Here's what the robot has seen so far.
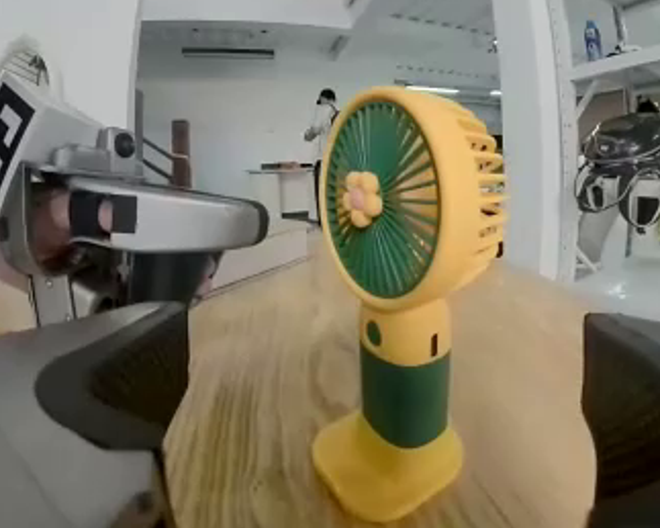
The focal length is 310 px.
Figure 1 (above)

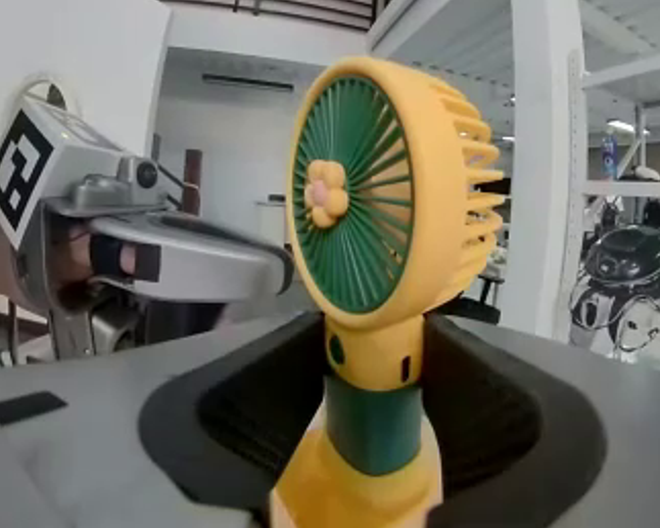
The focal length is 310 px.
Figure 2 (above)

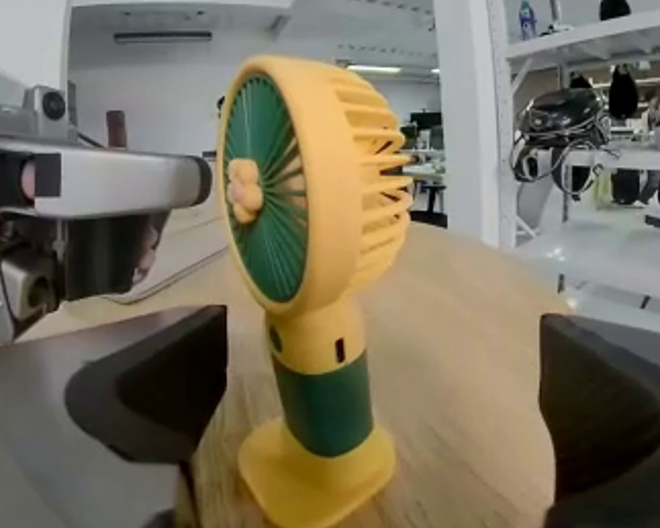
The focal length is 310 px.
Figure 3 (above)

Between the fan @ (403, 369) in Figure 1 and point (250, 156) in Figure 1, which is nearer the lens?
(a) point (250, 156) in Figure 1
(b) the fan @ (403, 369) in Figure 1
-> b
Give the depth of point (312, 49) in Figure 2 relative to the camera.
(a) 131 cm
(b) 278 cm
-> b
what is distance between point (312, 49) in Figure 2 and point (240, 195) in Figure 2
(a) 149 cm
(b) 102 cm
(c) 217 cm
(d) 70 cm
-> c
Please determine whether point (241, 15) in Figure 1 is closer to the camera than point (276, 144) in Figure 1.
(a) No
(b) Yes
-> b
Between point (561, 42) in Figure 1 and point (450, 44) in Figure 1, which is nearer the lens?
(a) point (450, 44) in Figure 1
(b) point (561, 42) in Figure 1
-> b
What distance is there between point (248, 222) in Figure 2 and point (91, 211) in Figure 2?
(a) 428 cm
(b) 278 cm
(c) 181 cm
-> a
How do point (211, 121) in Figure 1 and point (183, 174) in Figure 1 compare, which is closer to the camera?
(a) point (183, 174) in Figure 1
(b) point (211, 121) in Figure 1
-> a
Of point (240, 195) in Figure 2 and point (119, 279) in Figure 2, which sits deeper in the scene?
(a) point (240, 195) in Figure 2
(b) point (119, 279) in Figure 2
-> a
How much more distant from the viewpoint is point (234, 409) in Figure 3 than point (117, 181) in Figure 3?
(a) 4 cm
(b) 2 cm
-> a
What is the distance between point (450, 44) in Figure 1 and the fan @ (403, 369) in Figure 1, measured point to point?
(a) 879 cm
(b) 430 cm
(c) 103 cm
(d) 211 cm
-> b
